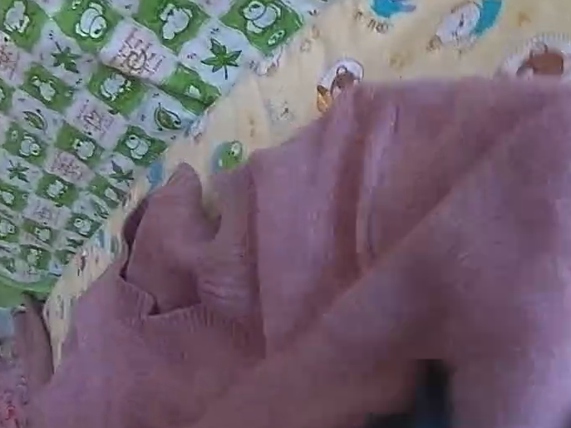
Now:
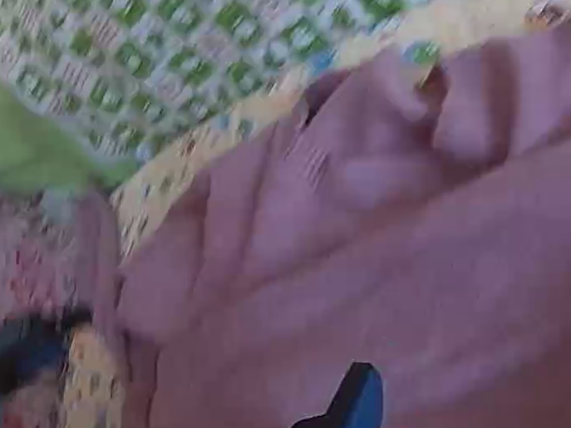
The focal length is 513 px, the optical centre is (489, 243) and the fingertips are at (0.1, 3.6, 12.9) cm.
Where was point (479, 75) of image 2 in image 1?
[240, 205]
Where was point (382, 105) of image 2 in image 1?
[166, 250]
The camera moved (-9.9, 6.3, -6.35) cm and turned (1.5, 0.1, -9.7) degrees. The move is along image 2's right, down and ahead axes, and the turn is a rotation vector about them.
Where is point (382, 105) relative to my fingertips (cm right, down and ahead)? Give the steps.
Same point in image 1: (166, 250)
Lens distortion: too large to triangulate
Depth ≈ 28.4 cm
Right of the camera ≈ -6.1 cm
Down from the camera ≈ -7.9 cm
Offset = (right, down, depth) - fingertips = (-6.1, -7.9, 28.4) - (0.1, 3.6, 12.9) = (-6.2, -11.5, 15.5) cm
Between the fingers? no
